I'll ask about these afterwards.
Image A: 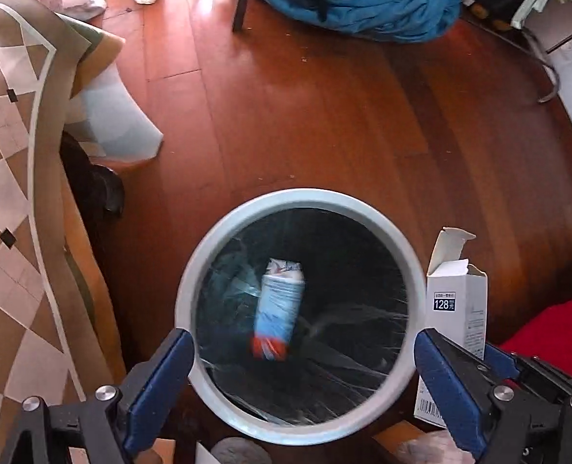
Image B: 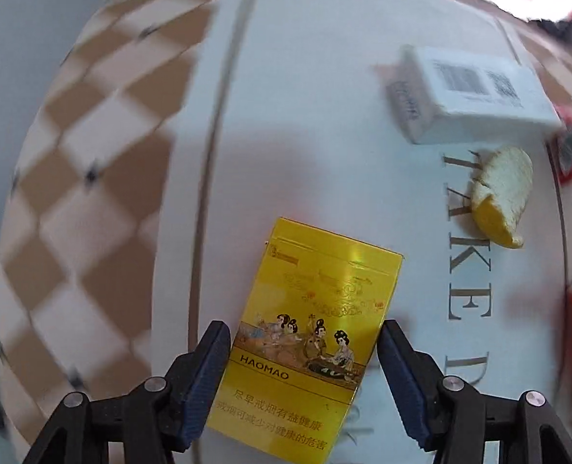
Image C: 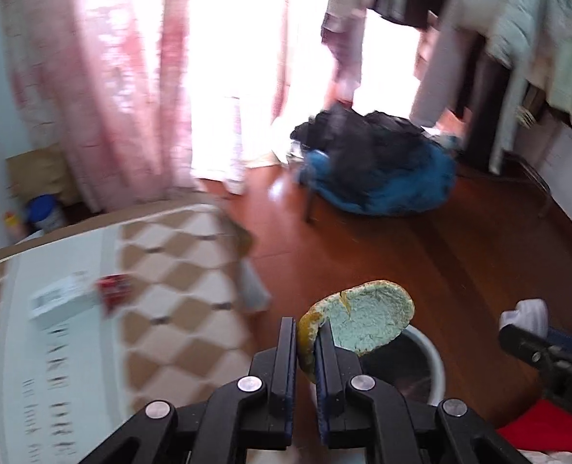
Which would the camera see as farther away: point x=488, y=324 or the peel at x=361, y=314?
point x=488, y=324

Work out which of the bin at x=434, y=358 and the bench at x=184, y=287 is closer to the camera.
the bench

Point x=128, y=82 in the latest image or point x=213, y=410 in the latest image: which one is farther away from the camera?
point x=128, y=82 in the latest image

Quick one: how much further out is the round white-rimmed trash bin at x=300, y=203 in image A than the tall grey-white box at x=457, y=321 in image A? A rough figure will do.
0.13 metres

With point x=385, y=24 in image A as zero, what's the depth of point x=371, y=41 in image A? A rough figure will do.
0.11 metres

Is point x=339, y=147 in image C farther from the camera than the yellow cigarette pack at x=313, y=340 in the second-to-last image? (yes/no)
yes

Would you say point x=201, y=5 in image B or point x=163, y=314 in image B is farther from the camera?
point x=201, y=5 in image B

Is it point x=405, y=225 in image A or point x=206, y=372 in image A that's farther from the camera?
point x=405, y=225 in image A

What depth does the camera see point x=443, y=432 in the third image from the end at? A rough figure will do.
0.34 metres

